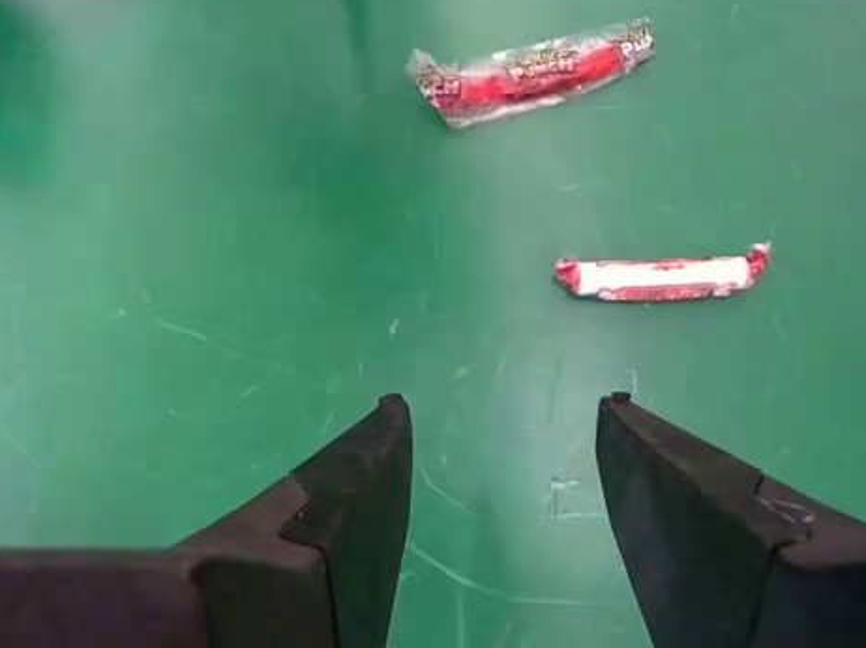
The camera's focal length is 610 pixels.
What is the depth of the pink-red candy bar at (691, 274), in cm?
22.4
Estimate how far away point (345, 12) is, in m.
0.274
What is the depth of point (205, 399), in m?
0.220
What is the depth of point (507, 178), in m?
0.245
